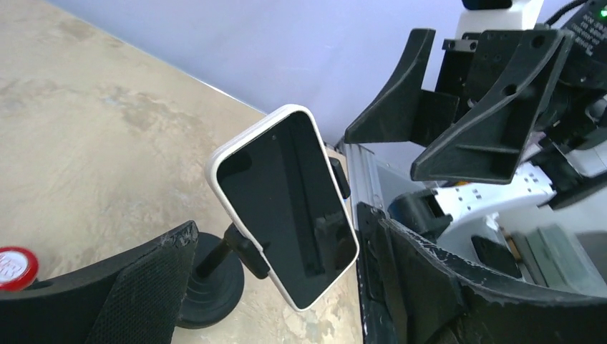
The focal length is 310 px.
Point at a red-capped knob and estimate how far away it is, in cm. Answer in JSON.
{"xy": [18, 258], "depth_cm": 22.6}
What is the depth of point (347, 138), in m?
0.257
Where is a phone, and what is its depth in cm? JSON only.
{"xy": [270, 177], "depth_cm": 18.8}
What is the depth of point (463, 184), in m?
0.487
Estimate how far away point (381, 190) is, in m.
0.706
